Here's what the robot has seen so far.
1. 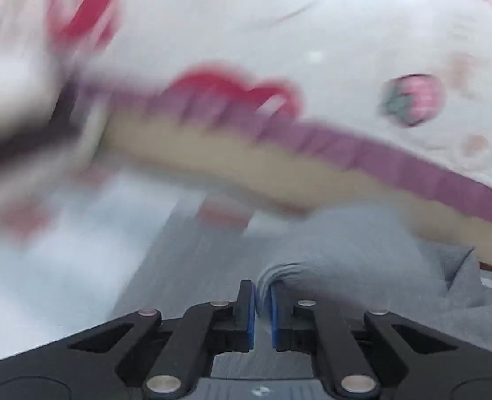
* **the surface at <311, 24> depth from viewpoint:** 14.1 in.
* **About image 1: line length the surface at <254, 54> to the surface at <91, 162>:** 11.4 in.
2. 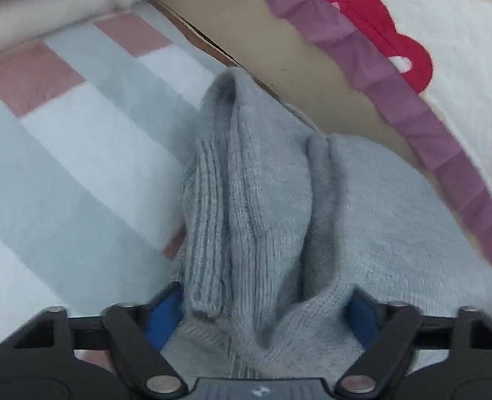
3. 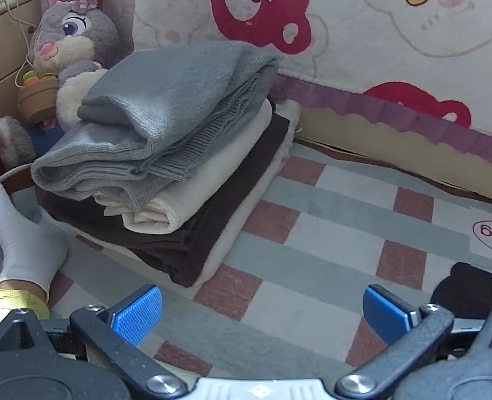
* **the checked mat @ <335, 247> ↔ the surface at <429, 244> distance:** 5.8 in.
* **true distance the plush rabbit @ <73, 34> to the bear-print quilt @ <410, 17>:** 24.6 in.
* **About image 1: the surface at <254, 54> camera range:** 15.4 in.
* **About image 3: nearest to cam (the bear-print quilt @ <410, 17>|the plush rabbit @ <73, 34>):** The bear-print quilt.
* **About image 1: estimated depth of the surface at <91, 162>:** 18.7 in.
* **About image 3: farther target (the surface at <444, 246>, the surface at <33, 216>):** The surface at <33, 216>.
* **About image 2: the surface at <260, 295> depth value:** 5.2 in.
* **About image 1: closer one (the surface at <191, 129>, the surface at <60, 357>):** The surface at <60, 357>.
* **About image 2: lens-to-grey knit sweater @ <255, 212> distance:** 6.0 in.
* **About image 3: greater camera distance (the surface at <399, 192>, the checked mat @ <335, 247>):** The surface at <399, 192>.
